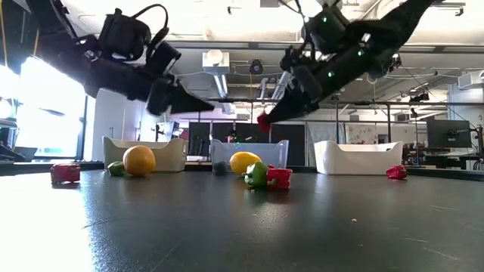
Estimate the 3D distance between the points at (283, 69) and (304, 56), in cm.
7.2
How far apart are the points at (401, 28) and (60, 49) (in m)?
0.534
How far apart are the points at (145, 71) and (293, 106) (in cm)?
25.8
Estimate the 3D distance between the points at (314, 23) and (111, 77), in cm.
35.7
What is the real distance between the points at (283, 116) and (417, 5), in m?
0.283
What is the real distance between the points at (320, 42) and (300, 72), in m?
0.118
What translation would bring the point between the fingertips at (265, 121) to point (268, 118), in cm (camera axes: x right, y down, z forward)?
0.4, -0.5, -1.1
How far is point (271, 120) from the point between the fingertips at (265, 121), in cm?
1.8
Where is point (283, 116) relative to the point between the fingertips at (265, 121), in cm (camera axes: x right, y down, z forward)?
3.0, -0.7, -2.3
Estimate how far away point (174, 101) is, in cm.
41.7
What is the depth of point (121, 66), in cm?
41.1
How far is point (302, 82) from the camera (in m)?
0.360
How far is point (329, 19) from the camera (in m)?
0.425
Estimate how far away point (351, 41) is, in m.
0.427
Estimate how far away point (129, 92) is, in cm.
41.9
